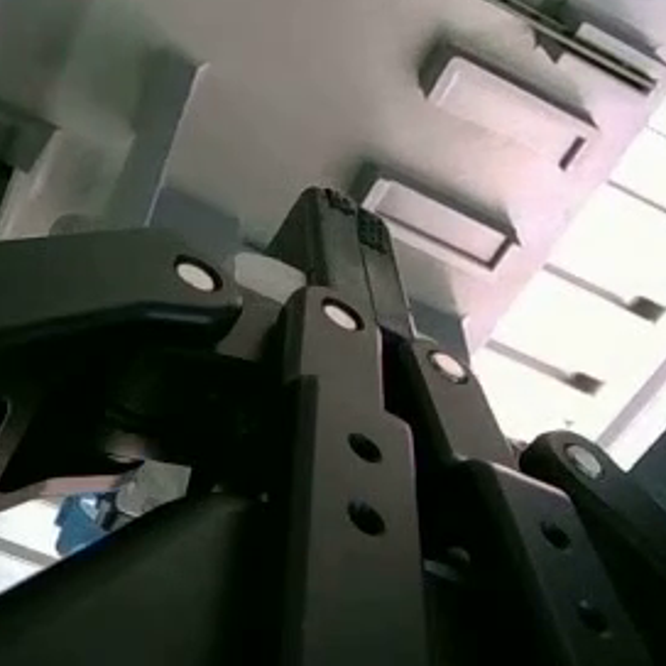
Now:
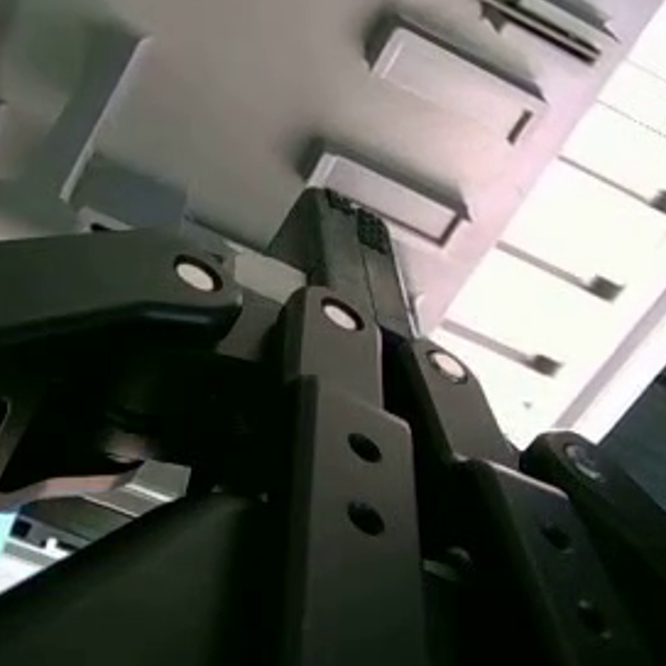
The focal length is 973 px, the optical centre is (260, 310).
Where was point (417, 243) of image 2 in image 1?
[465, 265]
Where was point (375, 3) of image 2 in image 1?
[431, 32]
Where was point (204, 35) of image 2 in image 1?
[260, 62]
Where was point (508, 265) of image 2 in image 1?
[555, 287]
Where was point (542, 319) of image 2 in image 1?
[584, 338]
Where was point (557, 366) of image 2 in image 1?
[597, 384]
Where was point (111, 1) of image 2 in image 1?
[169, 29]
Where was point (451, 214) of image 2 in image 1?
[501, 237]
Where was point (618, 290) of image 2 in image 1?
[661, 310]
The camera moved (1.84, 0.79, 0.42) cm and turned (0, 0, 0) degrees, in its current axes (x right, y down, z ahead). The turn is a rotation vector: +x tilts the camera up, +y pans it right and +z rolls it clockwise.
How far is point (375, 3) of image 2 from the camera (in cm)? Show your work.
Same point in image 1: (431, 32)
Lens distortion: small
With the camera's turn undone = (431, 32) rotated by (0, 0, 0) degrees = (431, 32)
Parallax in x = 431 - 375 = 56 px
Pixels from centre = 431 - 260 = 171 px
Depth = (focal length · move right - pixels from centre · move ahead) / parallax = (973 · 1.84 - 171 · 0.42) / 56 = (1790.32 - 71.82) / 56 = 1718.5 / 56 = 30.7 cm
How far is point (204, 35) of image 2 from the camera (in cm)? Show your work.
Same point in image 1: (260, 62)
Lens distortion: small
With the camera's turn undone = (260, 62) rotated by (0, 0, 0) degrees = (260, 62)
Parallax in x = 260 - 204 = 56 px
Pixels from centre = 260 - 260 = 0 px
Depth = (focal length · move right - pixels from centre · move ahead) / parallax = (973 · 1.84 - 0 · 0.42) / 56 = (1790.32 - 0) / 56 = 1790.32 / 56 = 32.0 cm
